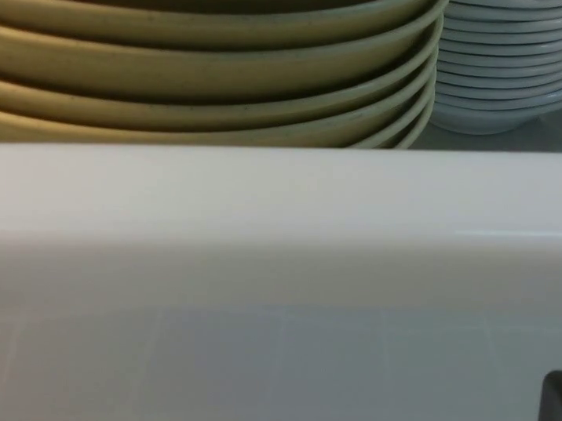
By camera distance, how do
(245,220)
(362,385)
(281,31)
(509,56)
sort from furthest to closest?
(509,56)
(281,31)
(362,385)
(245,220)

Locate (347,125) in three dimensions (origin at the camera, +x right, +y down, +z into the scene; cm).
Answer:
(2.1, -2.7, 22.4)

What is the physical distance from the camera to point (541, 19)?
351 mm

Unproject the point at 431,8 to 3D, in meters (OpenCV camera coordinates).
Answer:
(0.049, -0.066, 0.233)

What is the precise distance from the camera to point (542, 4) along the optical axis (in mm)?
346

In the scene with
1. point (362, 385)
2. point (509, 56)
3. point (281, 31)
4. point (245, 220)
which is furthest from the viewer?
point (509, 56)

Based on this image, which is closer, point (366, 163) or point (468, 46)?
point (366, 163)

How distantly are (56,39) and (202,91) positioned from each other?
0.038m

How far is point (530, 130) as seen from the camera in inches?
16.50

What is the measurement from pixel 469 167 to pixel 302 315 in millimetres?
42

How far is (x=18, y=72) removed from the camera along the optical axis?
0.197 m

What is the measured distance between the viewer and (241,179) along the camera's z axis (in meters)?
0.131

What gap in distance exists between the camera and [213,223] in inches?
4.79

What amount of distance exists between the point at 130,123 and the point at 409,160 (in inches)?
3.68

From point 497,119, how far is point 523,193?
0.276 meters

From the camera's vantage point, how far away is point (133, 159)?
136 millimetres

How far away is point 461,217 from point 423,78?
134 millimetres

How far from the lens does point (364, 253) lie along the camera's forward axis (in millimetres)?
118

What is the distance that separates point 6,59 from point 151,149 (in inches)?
3.05

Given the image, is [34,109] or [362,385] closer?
[362,385]

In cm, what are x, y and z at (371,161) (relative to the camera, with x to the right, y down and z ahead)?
(1.7, -0.9, 13.4)

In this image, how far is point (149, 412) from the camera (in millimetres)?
173
